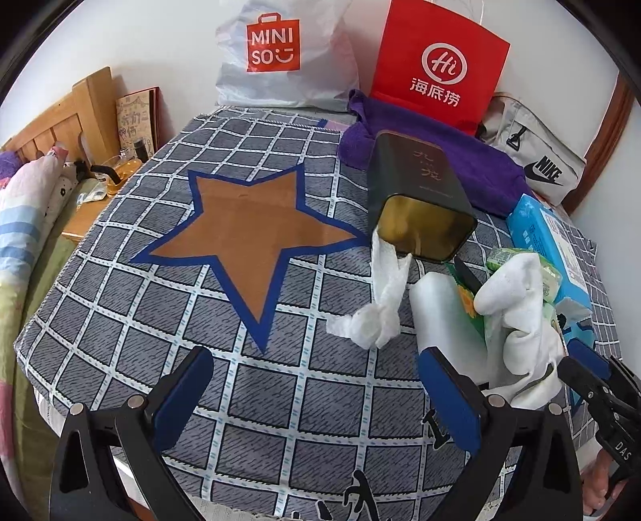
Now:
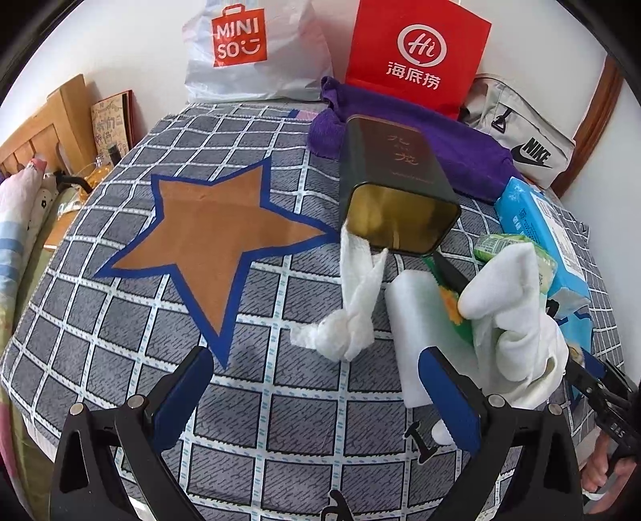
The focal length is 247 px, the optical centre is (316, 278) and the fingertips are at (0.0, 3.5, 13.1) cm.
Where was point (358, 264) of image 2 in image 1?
[387, 266]
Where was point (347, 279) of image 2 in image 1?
[378, 278]
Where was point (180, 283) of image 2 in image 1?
[220, 273]
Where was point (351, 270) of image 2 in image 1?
[381, 270]
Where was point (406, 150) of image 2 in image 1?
[430, 166]
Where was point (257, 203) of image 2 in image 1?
[293, 206]
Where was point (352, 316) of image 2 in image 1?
[382, 309]
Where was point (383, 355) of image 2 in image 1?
[406, 347]
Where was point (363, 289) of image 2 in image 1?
[391, 287]
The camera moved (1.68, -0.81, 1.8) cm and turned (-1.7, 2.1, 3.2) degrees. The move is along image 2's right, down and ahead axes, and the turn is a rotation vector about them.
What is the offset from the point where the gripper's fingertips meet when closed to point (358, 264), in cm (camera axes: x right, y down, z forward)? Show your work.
In image 1: (387, 266)
Lens distortion: too large to triangulate
Depth by eye ~ 16.3 cm
Right of the camera = (x - centre x) * depth / focal length = (358 - 316) * 16.3 / 247 = 2.8 cm
Down from the camera = (y - centre y) * depth / focal length = (264 - 278) * 16.3 / 247 = -0.9 cm
From the fingertips = (right, down, depth) - fingertips = (2.8, -0.9, 16.3) - (0.0, 3.5, 13.1) = (2.8, -4.4, 3.2) cm
Between the fingers? no
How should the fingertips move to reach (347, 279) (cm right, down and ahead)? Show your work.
In image 1: (378, 278)
Lens distortion: small
With the camera's turn undone = (378, 278) rotated by (1.7, -2.1, -3.2) degrees = (368, 268)
Shift in x = 368 - 347 = 21 px
Pixels from centre = 368 - 316 = 52 px
Depth = (focal length * move right - pixels from centre * move ahead) / shift = (247 * 1.68 - 52 * 1.8) / 21 = (414.96 - 93.6) / 21 = 321.36 / 21 = 15.3 cm
Right of the camera = (x - centre x) * depth / focal length = (347 - 316) * 15.3 / 247 = 1.9 cm
Down from the camera = (y - centre y) * depth / focal length = (279 - 278) * 15.3 / 247 = 0.1 cm
From the fingertips = (right, down, depth) - fingertips = (1.9, 0.1, 15.3) - (0.0, 3.5, 13.1) = (1.9, -3.4, 2.2) cm
Between the fingers? no
